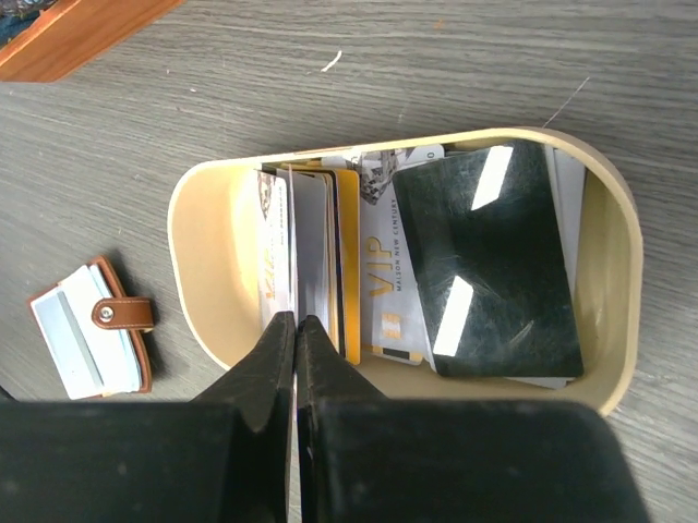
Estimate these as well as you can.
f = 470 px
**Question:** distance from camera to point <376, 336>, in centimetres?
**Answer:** Roughly 20.7 cm from the viewpoint.

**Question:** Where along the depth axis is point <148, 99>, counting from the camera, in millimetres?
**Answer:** Depth: 266 mm.

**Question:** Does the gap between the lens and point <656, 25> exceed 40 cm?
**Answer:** No.

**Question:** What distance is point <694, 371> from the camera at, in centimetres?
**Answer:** It's 16.9 cm away.

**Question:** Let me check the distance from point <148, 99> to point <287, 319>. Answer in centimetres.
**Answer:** 19.9 cm or so.

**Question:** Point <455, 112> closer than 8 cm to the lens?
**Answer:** No.

